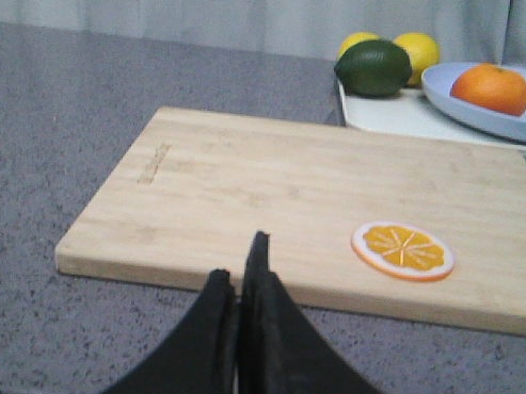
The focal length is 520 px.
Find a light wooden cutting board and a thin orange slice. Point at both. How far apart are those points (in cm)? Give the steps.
Light wooden cutting board: at (206, 178), depth ≈ 37.3 cm
Thin orange slice: at (398, 249), depth ≈ 30.8 cm
Difference across the image ≈ 12.6 cm
Depth difference = 37.3 − 30.8 = 6.5 cm
Total distance = √(difference across the image² + depth difference²) = √(12.6² + 6.5²) = 14.2 cm
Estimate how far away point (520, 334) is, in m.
0.281
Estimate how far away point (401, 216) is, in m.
0.350
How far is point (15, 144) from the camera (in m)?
0.431
